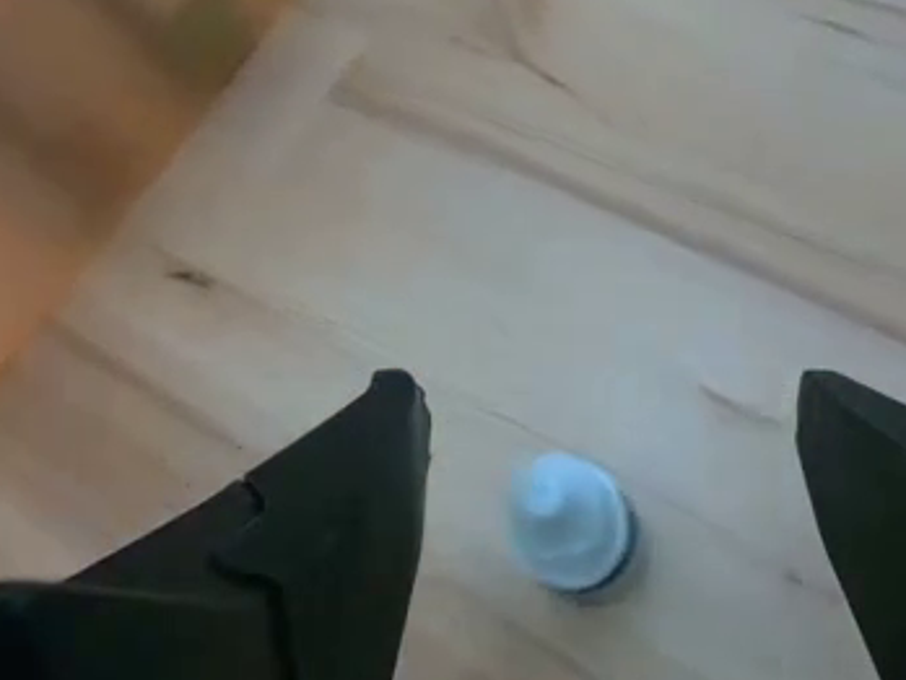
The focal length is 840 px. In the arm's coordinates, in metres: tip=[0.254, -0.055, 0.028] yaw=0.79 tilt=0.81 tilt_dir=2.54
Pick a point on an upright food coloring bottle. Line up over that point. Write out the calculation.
Upright food coloring bottle: pixel (572, 520)
Where the gripper would land: (642, 470)
Gap right in the picture ~ -0.006 m
Gap up in the picture ~ -0.015 m
Picture right, in the arm's axes = (cos(yaw), sin(yaw)) = (cos(0.79), sin(0.79)) = (0.704, 0.710)
Picture up, in the arm's axes = (-sin(yaw), cos(yaw)) = (-0.710, 0.704)
Move = gap right * picture right + gap up * picture up = -0.006 * (0.704, 0.710) + (-0.015) * (-0.710, 0.704) = (0.006, -0.015) m
New position = tip + move = (0.254, -0.055) + (0.006, -0.015) = (0.260, -0.070) m
Distance to move = sqrt(0.006**2 + (-0.015)**2) = 0.016 m
Lined up before moving (within 0.02 m)? 0.016 < 0.02, so yes
